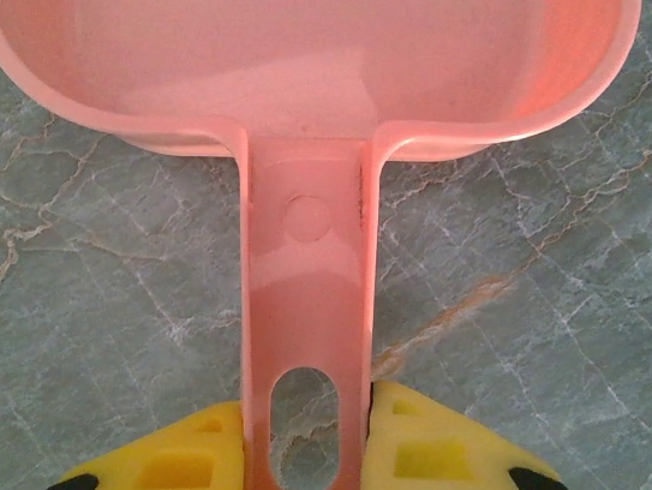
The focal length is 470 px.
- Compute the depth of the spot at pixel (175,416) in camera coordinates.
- Looking through the camera, the spot at pixel (175,416) is about 5.0 inches away.
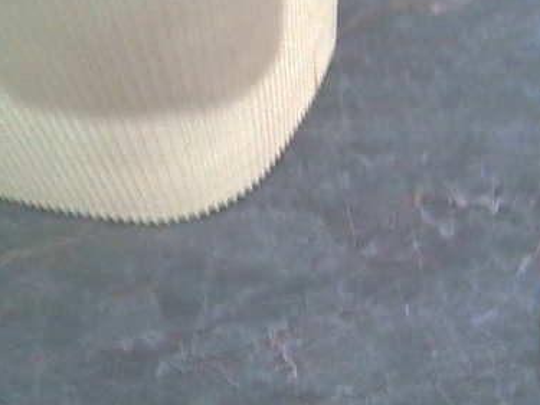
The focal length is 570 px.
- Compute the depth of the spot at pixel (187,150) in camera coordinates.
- Looking through the camera, the spot at pixel (187,150) is about 9.0 inches away.
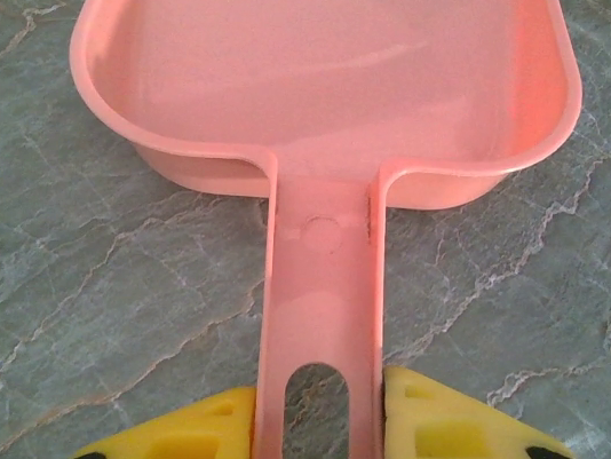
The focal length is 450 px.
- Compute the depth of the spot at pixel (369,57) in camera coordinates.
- Looking through the camera, the spot at pixel (369,57) is about 6.0 inches away.
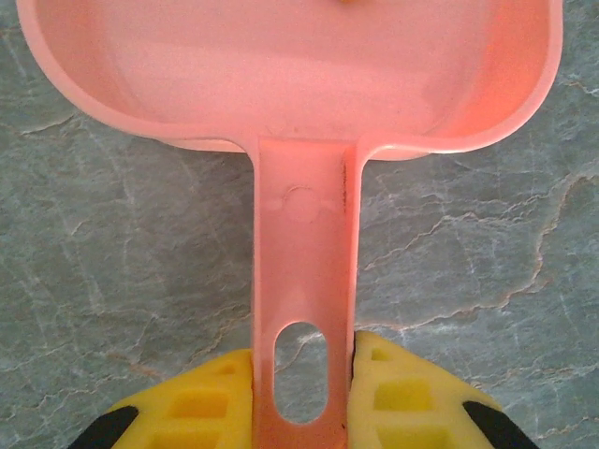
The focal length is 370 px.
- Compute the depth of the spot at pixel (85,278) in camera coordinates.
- Looking through the camera, the spot at pixel (85,278) is about 4.7 inches away.
